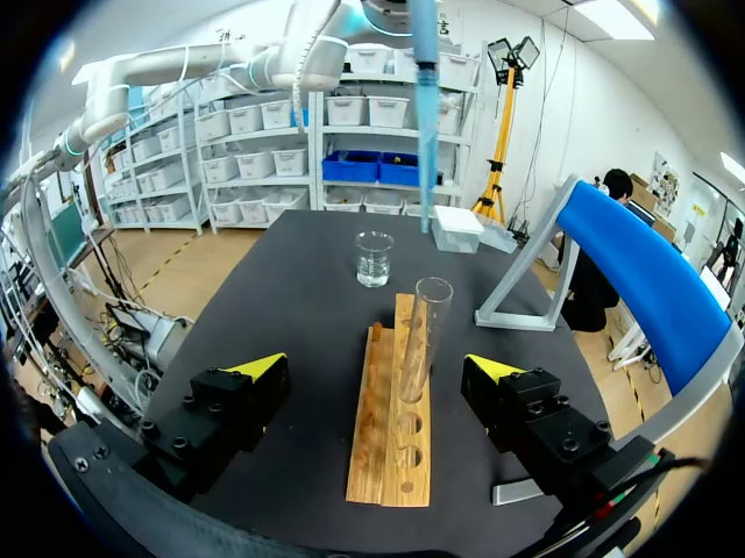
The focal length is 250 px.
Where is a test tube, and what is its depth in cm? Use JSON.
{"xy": [417, 351], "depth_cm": 15.2}
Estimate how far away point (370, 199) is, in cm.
206.5
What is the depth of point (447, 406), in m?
0.265
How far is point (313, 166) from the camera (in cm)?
173.2
